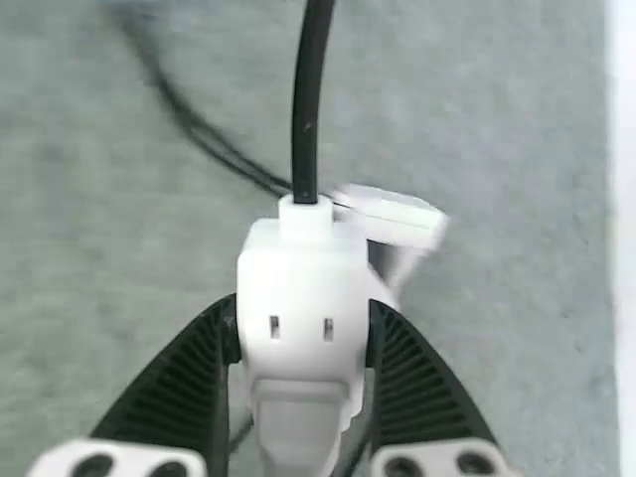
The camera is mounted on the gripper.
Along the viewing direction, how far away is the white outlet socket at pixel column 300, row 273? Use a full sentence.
The camera sees the white outlet socket at pixel column 300, row 273 at a depth of 4.4 inches.
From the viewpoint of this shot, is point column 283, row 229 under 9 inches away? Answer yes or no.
Yes
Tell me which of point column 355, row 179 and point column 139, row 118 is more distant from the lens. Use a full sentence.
Of point column 355, row 179 and point column 139, row 118, the one farther from the camera is point column 355, row 179.
